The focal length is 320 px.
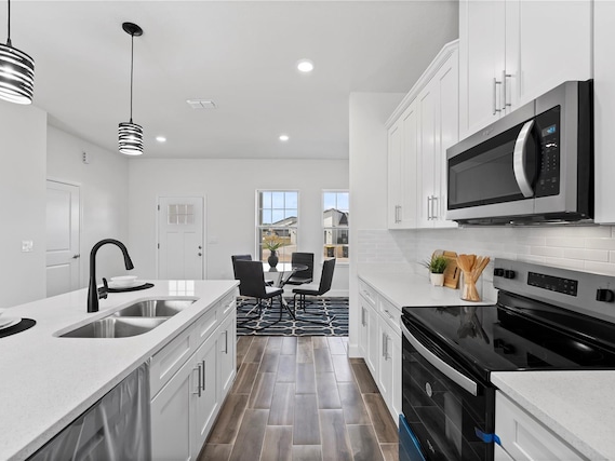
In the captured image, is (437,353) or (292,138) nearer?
(437,353)

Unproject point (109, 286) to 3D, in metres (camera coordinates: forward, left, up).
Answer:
(2.20, 1.36, -0.39)

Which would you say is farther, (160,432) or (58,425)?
(160,432)

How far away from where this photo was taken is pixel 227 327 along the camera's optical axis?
236cm

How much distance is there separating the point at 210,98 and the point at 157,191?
141 inches

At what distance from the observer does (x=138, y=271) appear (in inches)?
252

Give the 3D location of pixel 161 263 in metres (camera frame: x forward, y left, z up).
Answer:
(6.45, 2.94, -0.68)

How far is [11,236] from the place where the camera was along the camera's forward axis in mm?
3543

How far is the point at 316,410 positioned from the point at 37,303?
1891mm

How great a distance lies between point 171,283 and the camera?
2.52m

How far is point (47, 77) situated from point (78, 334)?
287 cm

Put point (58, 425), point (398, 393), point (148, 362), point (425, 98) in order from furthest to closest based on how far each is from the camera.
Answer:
point (425, 98)
point (398, 393)
point (148, 362)
point (58, 425)

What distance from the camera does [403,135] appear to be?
2782 millimetres

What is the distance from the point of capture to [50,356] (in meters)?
1.06

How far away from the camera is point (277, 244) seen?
5462 mm

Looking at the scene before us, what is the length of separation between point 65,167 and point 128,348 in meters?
4.91

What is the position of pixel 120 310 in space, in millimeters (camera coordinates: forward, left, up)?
(1787, 1045, -447)

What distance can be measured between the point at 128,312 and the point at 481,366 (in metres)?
1.85

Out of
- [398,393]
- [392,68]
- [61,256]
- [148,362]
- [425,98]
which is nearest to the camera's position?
[148,362]

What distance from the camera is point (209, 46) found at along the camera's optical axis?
2512 millimetres

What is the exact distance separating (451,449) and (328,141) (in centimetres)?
462

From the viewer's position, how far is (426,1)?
2043mm

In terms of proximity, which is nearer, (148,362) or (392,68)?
(148,362)
